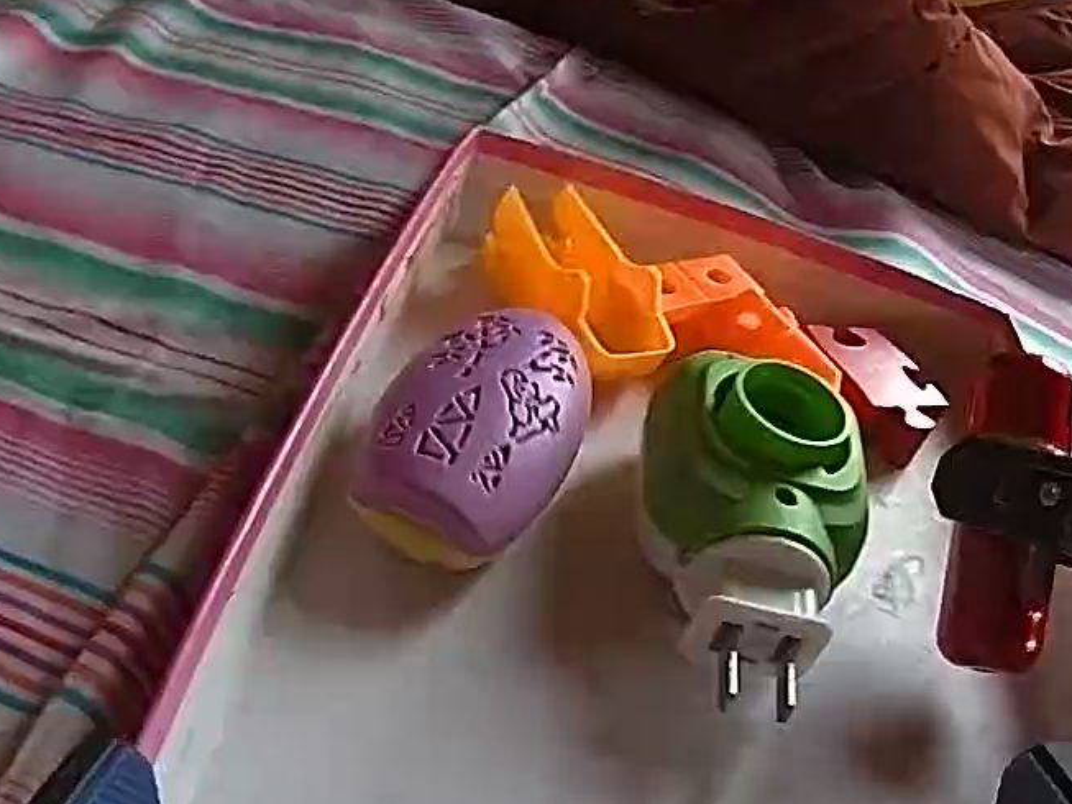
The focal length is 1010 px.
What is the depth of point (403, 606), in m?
0.201
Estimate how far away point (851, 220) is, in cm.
41.0
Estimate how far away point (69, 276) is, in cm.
25.3
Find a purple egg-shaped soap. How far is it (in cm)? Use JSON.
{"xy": [478, 435], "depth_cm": 20.6}
